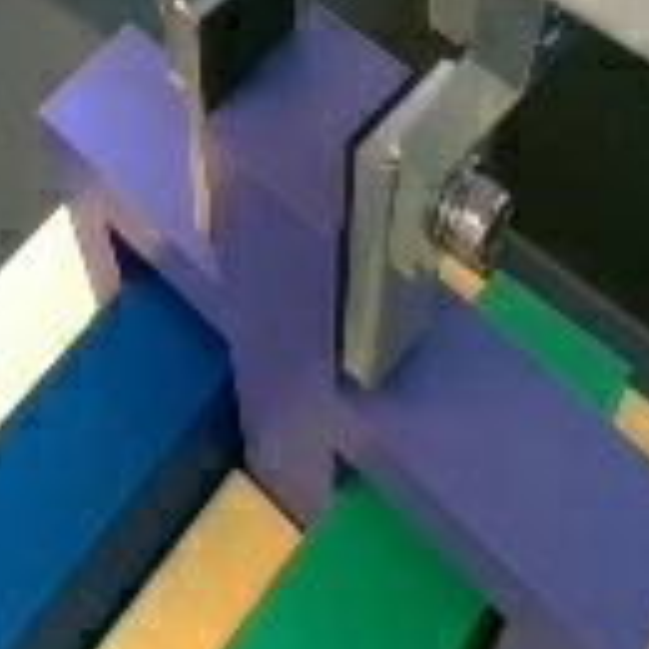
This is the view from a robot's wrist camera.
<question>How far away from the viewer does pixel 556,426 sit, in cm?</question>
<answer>Its depth is about 14.8 centimeters.</answer>
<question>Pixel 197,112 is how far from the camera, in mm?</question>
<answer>Estimated at 144 millimeters.</answer>
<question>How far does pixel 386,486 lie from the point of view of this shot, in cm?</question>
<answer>It's roughly 15.6 centimeters from the lens.</answer>
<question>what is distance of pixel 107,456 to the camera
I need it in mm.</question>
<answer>Close to 181 millimeters.</answer>
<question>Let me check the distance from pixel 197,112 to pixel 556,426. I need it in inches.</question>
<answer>They're about 3.1 inches apart.</answer>
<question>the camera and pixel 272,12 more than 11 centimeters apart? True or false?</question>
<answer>true</answer>
